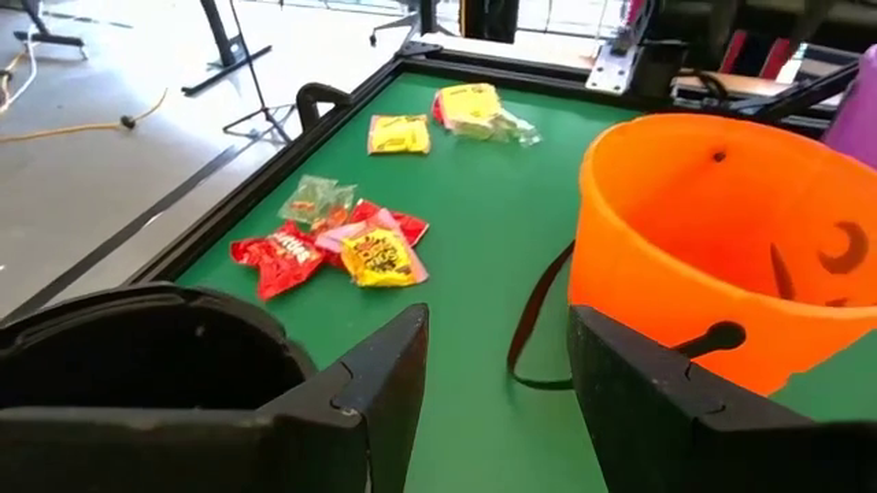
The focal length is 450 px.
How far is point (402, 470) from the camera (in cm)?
8.0
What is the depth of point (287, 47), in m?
3.013
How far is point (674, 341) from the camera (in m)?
0.241
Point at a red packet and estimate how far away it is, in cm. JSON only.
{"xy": [284, 255], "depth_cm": 38.1}
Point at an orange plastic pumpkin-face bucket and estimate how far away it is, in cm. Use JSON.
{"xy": [726, 232], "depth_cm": 34.3}
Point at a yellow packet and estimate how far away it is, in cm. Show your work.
Pixel: (398, 132)
Endpoints: (369, 134), (428, 134)
Size in the image = 428 - 369 = 59 px
Actual size ≈ 7.2 cm
Distance from the camera = focal length · actual size / size in the image = 450 · 7.2 / 59 = 54.9 cm
